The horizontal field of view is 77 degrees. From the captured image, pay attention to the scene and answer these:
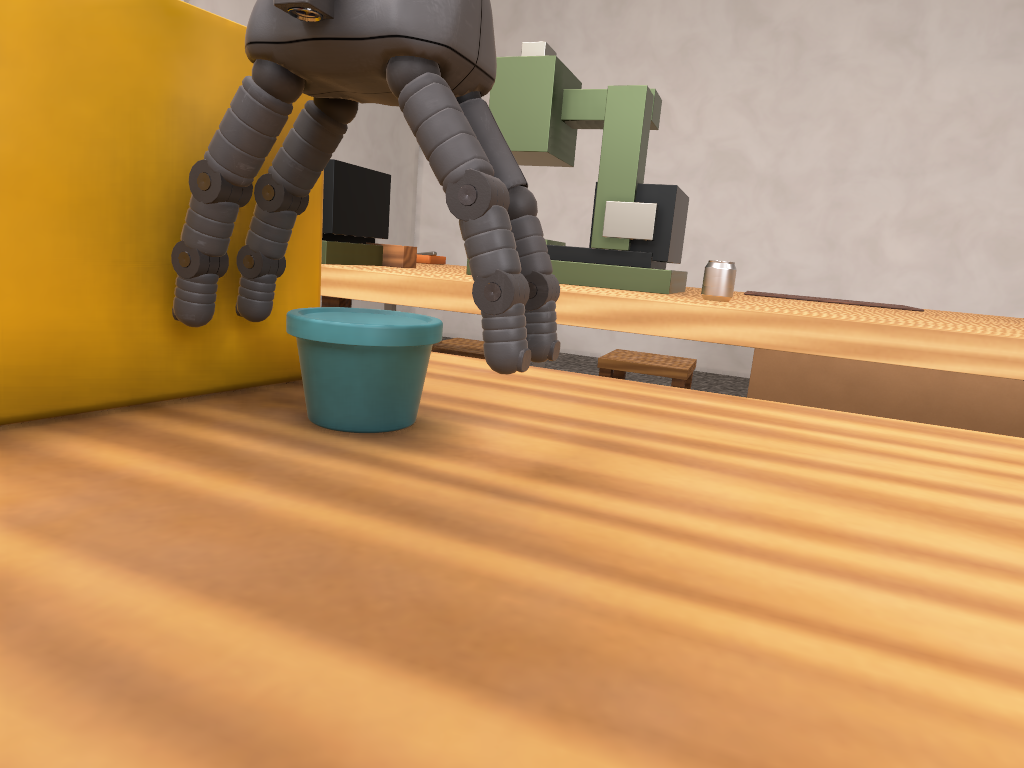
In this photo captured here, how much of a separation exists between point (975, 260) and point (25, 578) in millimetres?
6369

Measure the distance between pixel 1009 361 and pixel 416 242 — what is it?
6291mm

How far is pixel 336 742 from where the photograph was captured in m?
0.11

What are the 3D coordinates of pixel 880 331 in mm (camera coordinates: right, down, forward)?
(652, -93, 1145)

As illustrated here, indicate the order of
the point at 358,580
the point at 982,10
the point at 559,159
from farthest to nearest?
the point at 982,10, the point at 559,159, the point at 358,580

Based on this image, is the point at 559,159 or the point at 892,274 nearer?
the point at 559,159

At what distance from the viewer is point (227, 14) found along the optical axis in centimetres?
426.5

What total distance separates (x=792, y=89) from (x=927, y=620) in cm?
626.0

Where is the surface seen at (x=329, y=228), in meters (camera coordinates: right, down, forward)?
(-0.486, -0.414, 1.722)

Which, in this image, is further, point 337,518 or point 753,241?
point 753,241

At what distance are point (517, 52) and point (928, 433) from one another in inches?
262.22

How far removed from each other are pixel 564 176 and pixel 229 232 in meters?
6.30

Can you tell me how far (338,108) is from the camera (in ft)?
0.92

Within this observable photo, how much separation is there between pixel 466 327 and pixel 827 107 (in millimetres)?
3830

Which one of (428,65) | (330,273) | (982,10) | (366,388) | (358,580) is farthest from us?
(982,10)

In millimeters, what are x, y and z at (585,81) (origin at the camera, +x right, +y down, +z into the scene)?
(685, -2818, 6028)

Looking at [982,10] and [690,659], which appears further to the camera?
[982,10]

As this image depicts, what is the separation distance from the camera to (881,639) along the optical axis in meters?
0.15

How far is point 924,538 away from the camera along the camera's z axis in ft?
0.72

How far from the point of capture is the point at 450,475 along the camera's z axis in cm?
24.3

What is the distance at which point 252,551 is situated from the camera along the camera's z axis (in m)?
0.17

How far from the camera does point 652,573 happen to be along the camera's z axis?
179 millimetres

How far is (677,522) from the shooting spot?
21.7cm
